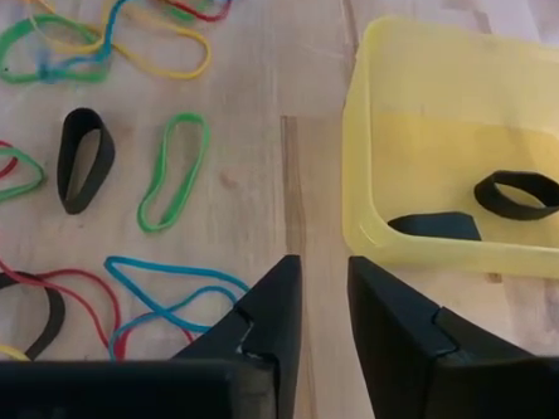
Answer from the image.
The camera is separated from point 14,229 by 21.5 centimetres.
Of point 79,373 and point 542,59, the camera is farther from point 542,59.
The range from the camera to point 113,77 is 25.6 centimetres.
In this image, point 431,66 is behind point 549,257 by roughly 6.0 centimetres.
The camera's distance to point 354,111 comes out to 22.4 centimetres.
The 3D distance between point 354,111 and point 14,229 comes to 18.9 centimetres.
Going straight from point 431,66 to point 79,373 covers 25.5 centimetres.
